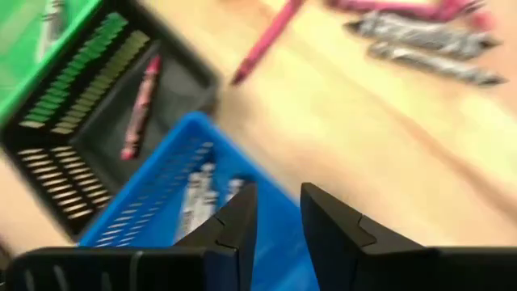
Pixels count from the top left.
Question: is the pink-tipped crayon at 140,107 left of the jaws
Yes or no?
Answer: yes

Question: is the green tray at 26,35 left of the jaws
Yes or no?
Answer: yes

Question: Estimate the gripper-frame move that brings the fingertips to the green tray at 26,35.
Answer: left 24.1 cm, up 6.9 cm, forward 18.6 cm

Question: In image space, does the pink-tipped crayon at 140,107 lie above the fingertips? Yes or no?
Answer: yes

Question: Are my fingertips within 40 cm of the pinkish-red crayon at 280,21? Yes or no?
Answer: yes

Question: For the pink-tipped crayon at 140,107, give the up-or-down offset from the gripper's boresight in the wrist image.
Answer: up 0.8 cm

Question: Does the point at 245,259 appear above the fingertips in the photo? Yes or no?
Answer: no

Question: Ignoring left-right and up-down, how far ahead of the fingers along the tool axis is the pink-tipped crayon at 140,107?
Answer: 12.8 cm

